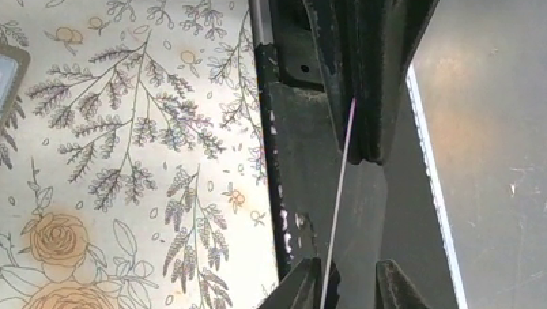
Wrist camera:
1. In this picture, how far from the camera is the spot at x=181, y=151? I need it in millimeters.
346 mm
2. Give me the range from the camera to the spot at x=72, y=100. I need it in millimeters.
334 mm
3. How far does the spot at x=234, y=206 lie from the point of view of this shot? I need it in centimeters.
34.3 cm
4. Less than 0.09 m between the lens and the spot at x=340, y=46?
no
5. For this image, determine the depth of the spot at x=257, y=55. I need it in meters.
0.403 m
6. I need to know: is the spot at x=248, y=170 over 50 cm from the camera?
no
